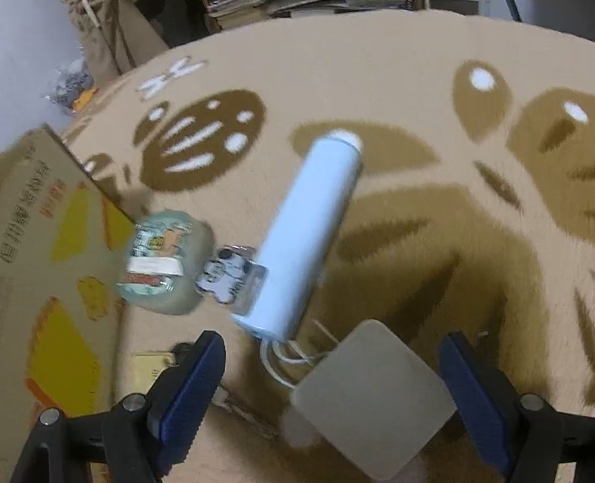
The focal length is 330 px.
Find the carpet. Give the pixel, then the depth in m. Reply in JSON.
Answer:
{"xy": [492, 268], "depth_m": 0.133}

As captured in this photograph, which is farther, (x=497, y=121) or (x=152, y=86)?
(x=152, y=86)

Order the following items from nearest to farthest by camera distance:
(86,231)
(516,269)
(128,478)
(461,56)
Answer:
1. (128,478)
2. (516,269)
3. (86,231)
4. (461,56)

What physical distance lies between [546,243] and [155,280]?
0.658 feet

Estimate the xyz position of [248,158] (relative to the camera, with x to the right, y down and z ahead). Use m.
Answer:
(-0.034, -0.056, 0.214)

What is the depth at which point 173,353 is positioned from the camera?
153 millimetres

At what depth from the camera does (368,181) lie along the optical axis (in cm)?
17.9

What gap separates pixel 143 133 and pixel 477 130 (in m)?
0.284

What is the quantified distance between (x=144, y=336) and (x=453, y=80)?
27.5 centimetres

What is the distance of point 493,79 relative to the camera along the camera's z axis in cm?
19.4

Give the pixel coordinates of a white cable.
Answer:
(266, 359)

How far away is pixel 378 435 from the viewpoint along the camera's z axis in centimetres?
9.9

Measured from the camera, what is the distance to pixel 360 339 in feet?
0.374

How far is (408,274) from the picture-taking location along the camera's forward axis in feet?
0.479

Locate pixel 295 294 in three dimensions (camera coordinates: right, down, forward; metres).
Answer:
(-0.001, 0.023, 0.140)

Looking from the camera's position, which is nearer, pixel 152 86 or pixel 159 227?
pixel 159 227

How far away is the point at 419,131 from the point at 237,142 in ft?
0.413

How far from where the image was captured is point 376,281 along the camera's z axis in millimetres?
150

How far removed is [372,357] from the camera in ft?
0.363
